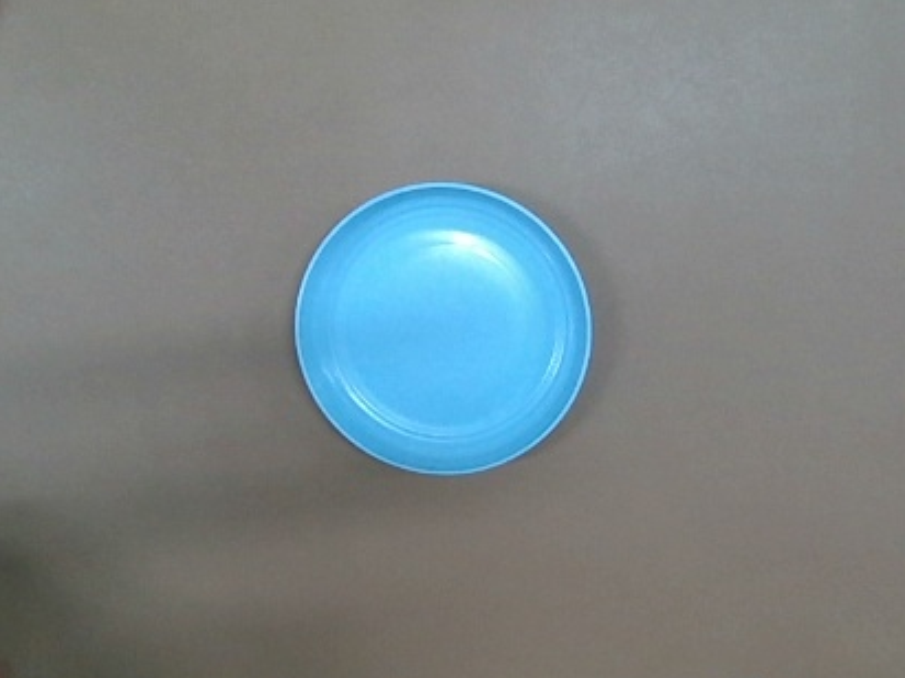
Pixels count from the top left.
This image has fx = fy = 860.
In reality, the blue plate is 19.7 cm wide.
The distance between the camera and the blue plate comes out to 58.7 cm.
